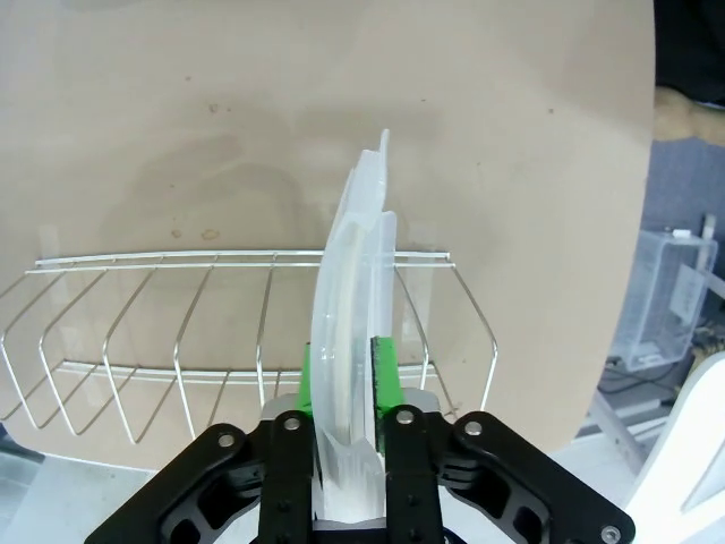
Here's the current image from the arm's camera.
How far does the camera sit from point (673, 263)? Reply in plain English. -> Seen from the camera, point (673, 263) lies at a depth of 128.1 cm.
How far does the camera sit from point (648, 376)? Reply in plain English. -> Seen from the camera, point (648, 376) lies at a depth of 149.3 cm.
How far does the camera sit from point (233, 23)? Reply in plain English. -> Seen from the camera, point (233, 23) lies at a depth of 20.3 cm.
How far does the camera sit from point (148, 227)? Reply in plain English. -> Seen from the camera, point (148, 227) lies at a depth of 24.1 cm.
